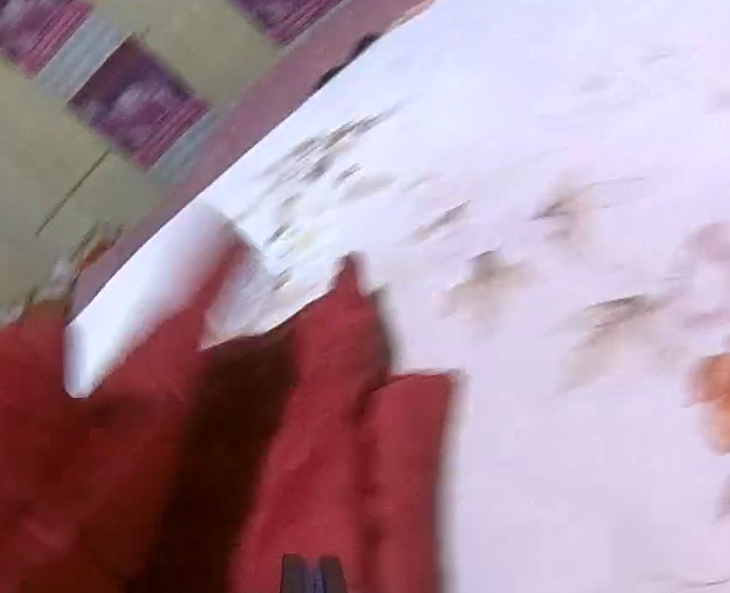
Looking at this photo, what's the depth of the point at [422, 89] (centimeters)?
The camera is 53.4 centimeters from the point at [422, 89].
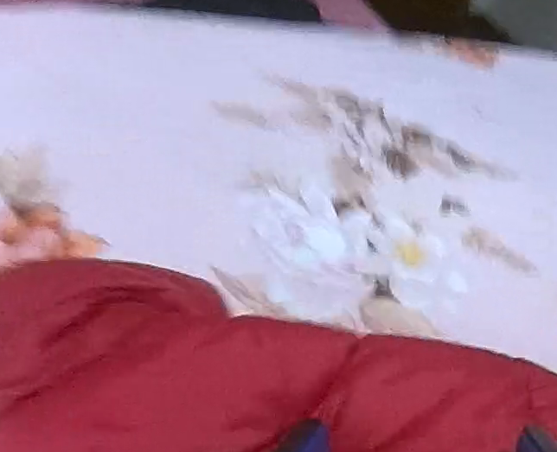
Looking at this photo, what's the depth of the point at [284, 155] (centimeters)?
The camera is 36.6 centimeters from the point at [284, 155].
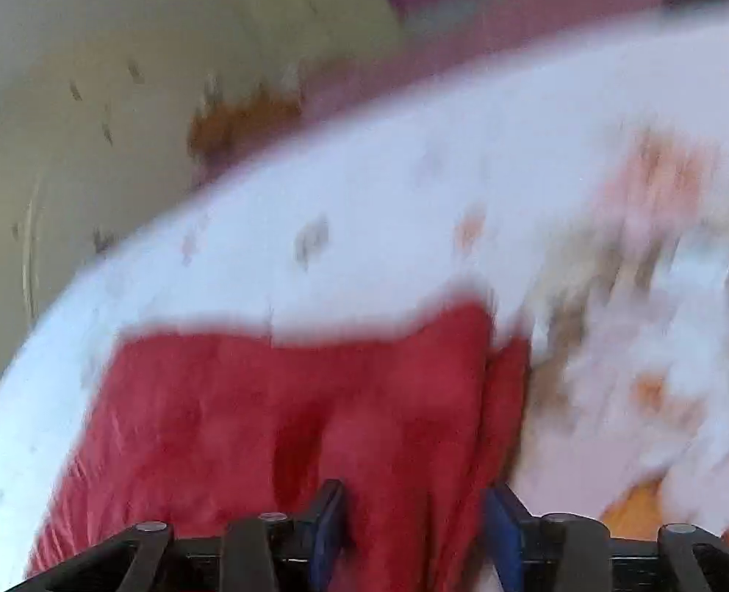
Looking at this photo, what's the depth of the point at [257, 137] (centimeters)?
The camera is 172.4 centimeters from the point at [257, 137].
